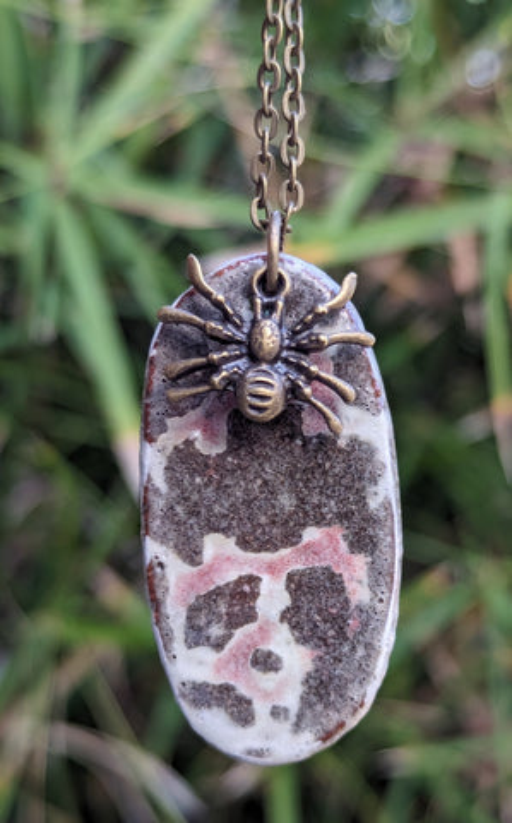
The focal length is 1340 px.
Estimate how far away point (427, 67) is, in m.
0.175
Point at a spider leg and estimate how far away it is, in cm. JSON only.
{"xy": [201, 324], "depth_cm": 11.6}
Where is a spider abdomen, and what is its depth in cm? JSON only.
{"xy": [261, 393], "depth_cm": 11.4}
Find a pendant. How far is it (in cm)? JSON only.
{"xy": [271, 508], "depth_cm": 11.9}
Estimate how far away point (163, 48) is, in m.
0.160
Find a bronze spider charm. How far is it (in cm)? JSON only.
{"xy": [264, 350], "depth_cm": 11.5}
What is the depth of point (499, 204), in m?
0.161
